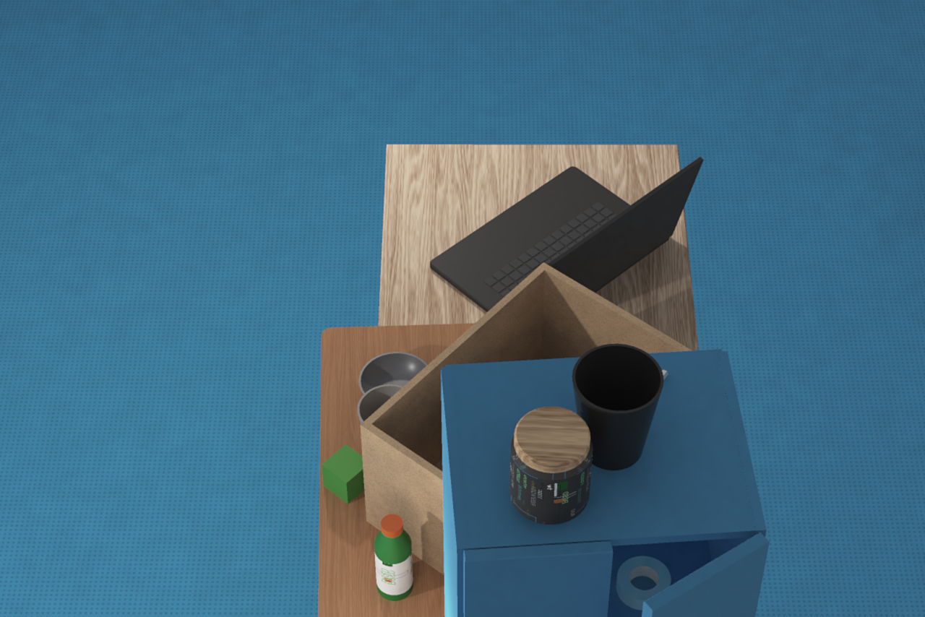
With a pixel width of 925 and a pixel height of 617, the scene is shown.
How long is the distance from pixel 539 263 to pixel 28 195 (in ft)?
5.931

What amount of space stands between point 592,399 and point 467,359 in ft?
2.745

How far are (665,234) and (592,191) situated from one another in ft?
0.540

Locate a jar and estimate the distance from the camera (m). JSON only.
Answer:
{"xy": [551, 465], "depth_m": 1.872}

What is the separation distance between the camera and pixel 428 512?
8.857 ft

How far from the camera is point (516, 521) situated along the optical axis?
1.946m

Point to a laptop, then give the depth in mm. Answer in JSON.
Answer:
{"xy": [561, 227], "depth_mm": 3229}

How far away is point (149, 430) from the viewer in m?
4.099

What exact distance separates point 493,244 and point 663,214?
28.6 centimetres

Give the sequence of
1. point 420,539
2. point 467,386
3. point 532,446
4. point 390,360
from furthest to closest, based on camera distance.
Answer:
point 390,360
point 420,539
point 467,386
point 532,446

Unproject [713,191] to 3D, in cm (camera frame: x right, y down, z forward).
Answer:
(58.3, -27.3, 457.7)

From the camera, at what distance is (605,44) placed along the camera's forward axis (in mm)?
4933

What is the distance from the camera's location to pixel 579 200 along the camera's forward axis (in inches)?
128.85

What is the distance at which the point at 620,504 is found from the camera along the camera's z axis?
1.960 metres

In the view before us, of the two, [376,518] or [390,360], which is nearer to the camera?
[376,518]

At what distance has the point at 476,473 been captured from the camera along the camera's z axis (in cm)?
198.6

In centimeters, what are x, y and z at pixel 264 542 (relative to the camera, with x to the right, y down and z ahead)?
(-39.2, 46.3, 390.7)

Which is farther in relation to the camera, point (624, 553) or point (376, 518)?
point (376, 518)

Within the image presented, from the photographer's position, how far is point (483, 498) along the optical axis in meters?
1.965
